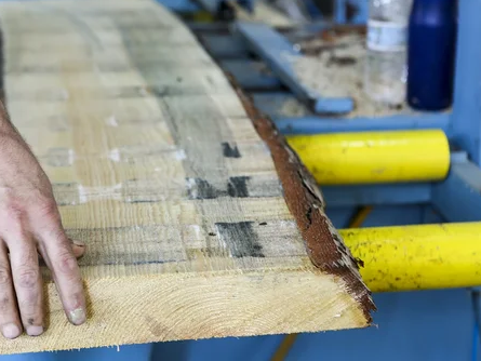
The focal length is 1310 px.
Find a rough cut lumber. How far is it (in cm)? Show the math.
Location: (163, 181)
Opposite edges: (11, 2), (286, 330)
Apparent size = √((286 - 11)² + (330 - 2)²) = 428 px
Actual size ≈ 49.0 cm
Distance = focal length · actual size / apparent size = 1310 · 49.0 / 428 = 150.0 cm
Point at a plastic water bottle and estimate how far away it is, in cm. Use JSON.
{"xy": [387, 35], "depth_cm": 185.1}
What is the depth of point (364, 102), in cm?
188.4
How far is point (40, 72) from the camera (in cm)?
186.6
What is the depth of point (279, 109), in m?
1.877
